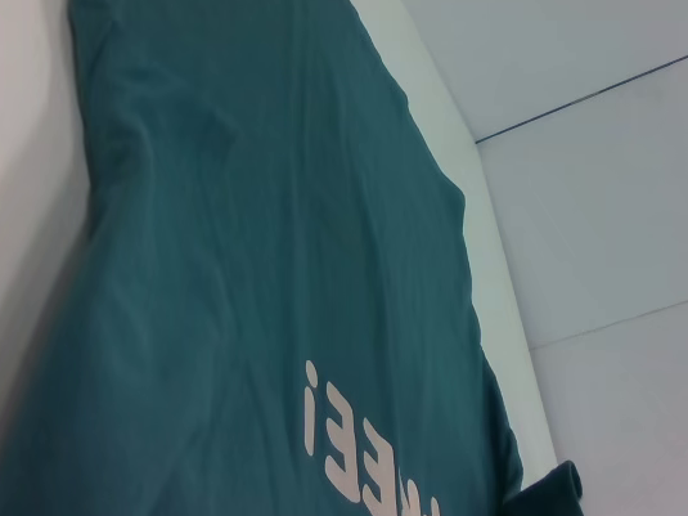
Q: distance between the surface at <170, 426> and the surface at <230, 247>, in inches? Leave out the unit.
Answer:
5.1
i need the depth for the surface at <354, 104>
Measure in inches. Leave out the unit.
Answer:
24.5
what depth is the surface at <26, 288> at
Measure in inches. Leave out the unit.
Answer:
8.7
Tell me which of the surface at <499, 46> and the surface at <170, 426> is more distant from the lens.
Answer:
surface at <499, 46>
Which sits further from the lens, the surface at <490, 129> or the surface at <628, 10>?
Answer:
surface at <490, 129>
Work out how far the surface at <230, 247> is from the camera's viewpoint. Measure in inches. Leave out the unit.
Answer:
13.1
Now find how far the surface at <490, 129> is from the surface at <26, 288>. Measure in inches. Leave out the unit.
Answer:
44.3
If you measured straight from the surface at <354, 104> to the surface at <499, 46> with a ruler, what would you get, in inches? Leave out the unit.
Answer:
23.3
